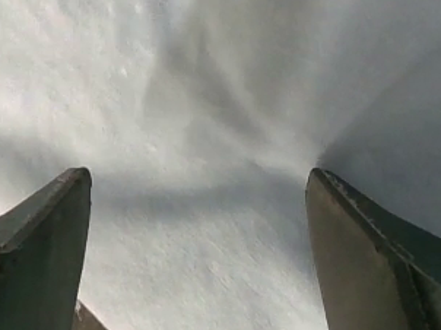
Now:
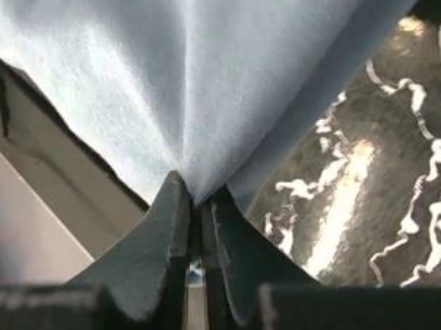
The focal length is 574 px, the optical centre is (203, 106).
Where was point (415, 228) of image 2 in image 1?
out of view
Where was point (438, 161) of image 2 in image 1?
out of view
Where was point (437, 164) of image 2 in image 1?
out of view
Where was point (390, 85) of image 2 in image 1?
out of view
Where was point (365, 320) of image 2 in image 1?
on the gripper
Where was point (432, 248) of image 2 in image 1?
out of view
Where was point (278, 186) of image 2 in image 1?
out of view
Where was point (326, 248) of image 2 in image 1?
out of view
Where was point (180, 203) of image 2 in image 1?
on the gripper
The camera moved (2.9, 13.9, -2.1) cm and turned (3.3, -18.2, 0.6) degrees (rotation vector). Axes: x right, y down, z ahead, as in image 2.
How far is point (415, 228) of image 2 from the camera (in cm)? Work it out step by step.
In image 1: out of view, so can't triangulate
Depth by eye ~ 23.1 cm
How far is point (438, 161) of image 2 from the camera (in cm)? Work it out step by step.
In image 1: out of view, so can't triangulate
Depth by eye ~ 21.0 cm
